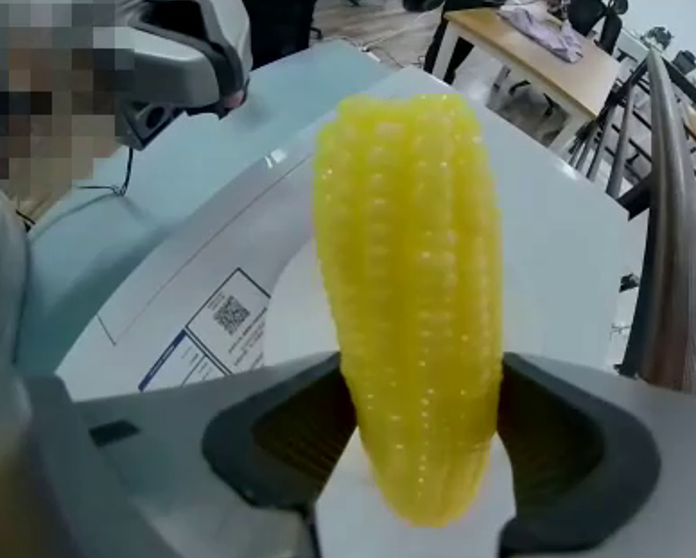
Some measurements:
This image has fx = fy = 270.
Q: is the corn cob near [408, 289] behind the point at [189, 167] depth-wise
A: no
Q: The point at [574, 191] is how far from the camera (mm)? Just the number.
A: 195
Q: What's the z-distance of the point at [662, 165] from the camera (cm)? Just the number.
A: 24.1
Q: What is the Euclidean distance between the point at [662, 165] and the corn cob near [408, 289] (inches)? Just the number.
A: 23.1
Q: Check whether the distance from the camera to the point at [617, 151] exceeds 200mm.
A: yes
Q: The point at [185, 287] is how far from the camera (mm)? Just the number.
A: 166
